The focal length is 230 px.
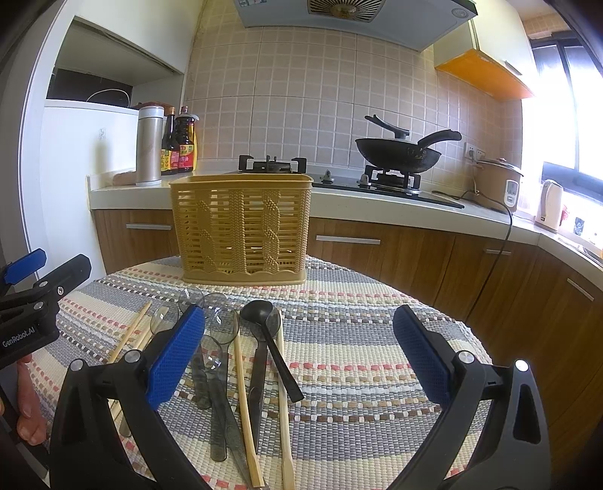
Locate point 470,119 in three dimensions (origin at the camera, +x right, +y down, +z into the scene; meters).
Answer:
(0.939, -0.696, 0.883)

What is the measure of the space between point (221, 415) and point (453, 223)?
582 mm

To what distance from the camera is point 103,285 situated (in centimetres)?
26.8

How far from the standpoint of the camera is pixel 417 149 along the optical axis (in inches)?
23.09

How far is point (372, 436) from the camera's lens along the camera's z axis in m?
0.126

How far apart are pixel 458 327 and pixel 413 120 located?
104.1cm

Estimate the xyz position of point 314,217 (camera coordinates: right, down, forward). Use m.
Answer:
(0.027, -0.057, 0.472)

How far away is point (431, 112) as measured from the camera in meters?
0.891

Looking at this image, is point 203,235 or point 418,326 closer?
point 418,326

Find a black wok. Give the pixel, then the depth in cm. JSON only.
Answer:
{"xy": [400, 153], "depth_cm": 62.0}

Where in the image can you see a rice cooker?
[498,185]

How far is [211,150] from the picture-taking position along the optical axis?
0.962m

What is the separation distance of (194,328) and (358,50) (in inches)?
48.43

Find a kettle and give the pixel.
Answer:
(550, 205)

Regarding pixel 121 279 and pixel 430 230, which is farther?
pixel 430 230

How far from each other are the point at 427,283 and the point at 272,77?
1024mm

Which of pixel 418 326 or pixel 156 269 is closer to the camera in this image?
pixel 418 326

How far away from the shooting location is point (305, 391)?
0.170m

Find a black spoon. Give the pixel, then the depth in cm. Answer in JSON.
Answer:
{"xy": [271, 343], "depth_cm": 20.7}

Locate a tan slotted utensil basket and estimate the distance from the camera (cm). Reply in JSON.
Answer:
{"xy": [241, 230], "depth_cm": 28.5}

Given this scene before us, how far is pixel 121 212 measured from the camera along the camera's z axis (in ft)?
1.507

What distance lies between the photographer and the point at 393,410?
0.148 m

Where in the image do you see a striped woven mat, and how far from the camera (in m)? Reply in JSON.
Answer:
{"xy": [358, 339], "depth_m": 0.231}
